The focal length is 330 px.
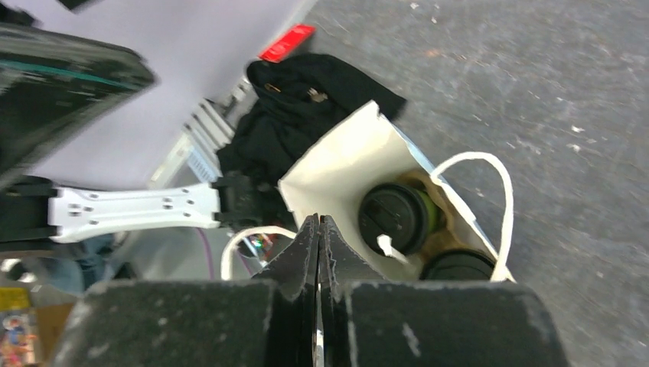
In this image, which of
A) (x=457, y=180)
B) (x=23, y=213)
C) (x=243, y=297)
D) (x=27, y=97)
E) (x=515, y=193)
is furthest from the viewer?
(x=457, y=180)

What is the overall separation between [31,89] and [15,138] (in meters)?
0.026

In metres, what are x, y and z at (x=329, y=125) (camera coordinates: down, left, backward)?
(-0.094, -0.010, -0.520)

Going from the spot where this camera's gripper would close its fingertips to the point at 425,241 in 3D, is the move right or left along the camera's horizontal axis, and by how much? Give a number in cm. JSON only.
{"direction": "right", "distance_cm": 11.6}

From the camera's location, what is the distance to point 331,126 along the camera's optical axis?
1.703ft

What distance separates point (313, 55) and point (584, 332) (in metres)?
0.556

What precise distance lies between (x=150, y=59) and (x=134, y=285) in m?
0.691

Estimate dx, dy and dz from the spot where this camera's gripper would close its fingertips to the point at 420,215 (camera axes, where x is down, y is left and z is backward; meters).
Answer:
(0.018, -0.110, -0.218)

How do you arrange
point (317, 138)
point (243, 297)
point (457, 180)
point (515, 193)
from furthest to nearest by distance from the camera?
point (317, 138), point (457, 180), point (515, 193), point (243, 297)

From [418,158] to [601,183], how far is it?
1.045ft

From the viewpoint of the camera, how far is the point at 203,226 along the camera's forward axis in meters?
0.473

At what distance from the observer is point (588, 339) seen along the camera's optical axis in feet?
1.285

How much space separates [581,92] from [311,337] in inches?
20.69

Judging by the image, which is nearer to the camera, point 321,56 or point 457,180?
point 457,180

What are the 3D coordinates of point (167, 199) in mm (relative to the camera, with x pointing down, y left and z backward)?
(20, 213, -453)

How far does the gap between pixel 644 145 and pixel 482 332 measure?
20.66 inches

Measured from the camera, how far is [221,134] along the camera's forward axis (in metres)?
0.708

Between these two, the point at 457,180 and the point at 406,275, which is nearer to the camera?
the point at 406,275

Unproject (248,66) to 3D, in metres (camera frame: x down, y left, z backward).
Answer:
(-0.213, 0.134, -0.594)

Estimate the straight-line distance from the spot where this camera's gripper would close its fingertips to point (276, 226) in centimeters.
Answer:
42.4

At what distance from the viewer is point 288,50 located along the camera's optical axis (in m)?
0.606

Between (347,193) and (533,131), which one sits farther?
(533,131)

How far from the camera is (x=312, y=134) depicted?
536 mm

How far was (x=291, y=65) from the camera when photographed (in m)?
0.581

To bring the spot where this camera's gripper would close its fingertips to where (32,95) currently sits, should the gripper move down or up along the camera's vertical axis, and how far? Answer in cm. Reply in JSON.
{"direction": "up", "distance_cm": 4.5}

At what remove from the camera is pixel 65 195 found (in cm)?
40.3

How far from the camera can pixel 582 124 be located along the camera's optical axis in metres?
0.426
